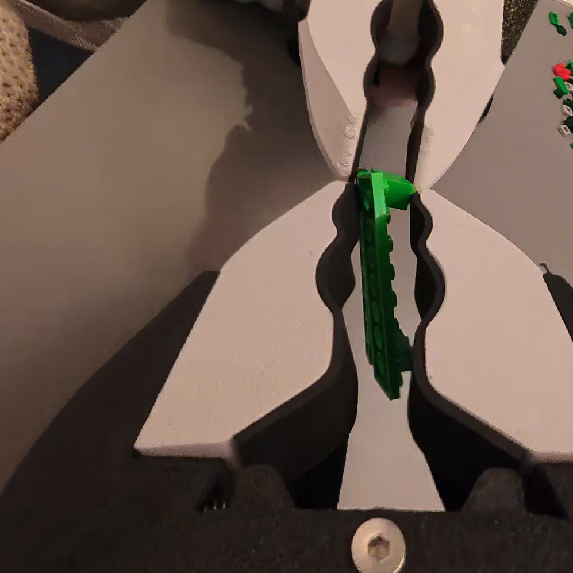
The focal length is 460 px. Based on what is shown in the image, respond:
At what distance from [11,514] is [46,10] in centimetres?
35.2

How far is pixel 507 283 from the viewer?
0.085 metres

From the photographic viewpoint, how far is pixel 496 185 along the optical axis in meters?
0.261

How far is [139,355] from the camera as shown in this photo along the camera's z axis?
8.4 cm

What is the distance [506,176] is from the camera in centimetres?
26.5

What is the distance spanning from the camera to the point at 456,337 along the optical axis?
7.7 centimetres

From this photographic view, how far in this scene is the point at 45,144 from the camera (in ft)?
0.620

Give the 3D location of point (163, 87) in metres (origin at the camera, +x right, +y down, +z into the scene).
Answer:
(-0.052, -0.090, 0.212)

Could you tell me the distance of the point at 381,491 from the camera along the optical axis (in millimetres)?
183

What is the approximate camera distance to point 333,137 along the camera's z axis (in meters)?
0.139

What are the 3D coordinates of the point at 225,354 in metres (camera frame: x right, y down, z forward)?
(-0.009, 0.010, 0.082)

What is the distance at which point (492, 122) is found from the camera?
280 millimetres

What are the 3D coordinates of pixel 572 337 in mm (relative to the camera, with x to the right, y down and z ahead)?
(50, 9, 73)
